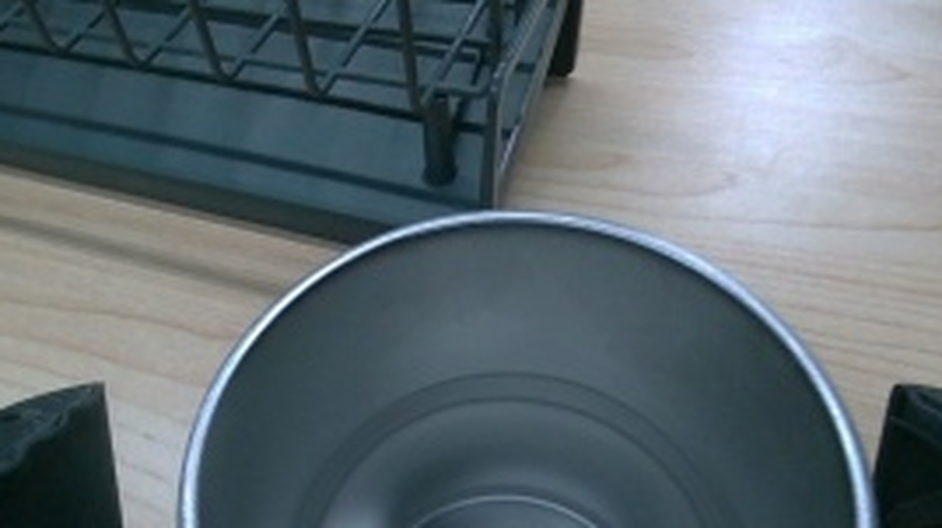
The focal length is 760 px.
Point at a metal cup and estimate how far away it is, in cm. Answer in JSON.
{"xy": [527, 519], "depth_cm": 14.1}
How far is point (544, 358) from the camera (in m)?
0.122
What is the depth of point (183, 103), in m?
0.232
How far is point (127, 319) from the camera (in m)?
0.214
